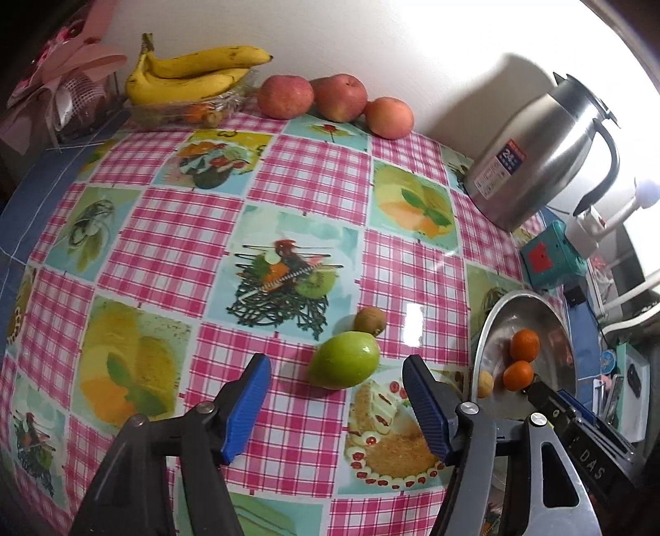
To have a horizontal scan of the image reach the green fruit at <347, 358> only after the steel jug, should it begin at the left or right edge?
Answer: right
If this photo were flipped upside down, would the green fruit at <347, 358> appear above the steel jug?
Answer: yes
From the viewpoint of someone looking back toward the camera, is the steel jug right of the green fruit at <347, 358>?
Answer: no
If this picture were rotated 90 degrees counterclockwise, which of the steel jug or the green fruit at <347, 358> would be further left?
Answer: the steel jug
